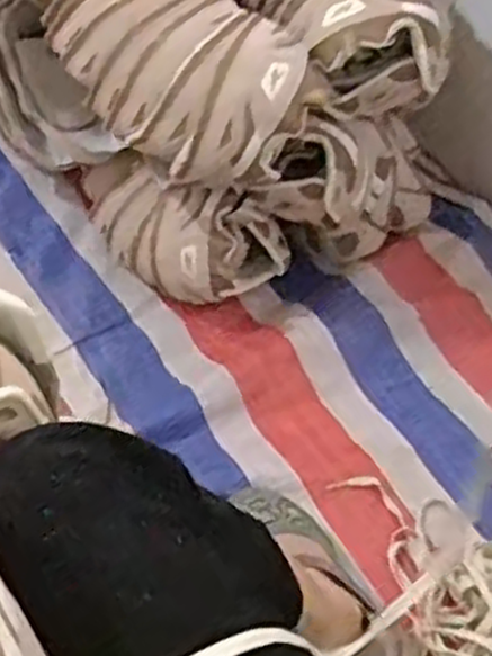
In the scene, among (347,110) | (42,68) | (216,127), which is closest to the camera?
(216,127)

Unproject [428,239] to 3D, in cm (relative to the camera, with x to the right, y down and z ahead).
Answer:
(20.7, -10.2, 103.1)

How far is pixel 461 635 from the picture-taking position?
741 mm

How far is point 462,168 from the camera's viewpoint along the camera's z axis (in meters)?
1.078

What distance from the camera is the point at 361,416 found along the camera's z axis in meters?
0.899

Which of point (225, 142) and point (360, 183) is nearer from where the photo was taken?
point (225, 142)

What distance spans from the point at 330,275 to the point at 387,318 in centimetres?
7.8

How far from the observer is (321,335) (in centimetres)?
93.1

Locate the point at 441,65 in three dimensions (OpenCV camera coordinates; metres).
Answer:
(0.176, -0.238, 0.816)

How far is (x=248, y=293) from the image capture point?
990 mm

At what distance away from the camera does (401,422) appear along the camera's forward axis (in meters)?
0.901

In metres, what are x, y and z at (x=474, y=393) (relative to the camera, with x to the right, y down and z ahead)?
(0.234, 0.067, 0.938)

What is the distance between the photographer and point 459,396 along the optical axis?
3.077 ft

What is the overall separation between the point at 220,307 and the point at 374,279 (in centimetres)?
17.5

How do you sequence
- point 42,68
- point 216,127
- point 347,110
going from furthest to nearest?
point 42,68
point 347,110
point 216,127

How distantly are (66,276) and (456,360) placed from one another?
17.13 inches

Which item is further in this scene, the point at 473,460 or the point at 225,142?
the point at 473,460

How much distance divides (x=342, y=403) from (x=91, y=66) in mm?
411

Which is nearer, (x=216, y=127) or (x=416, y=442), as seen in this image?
(x=216, y=127)

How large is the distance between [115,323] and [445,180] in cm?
44.5

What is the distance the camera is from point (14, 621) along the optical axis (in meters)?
0.379

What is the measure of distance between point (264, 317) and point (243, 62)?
11.92 inches

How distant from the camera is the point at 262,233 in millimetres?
926
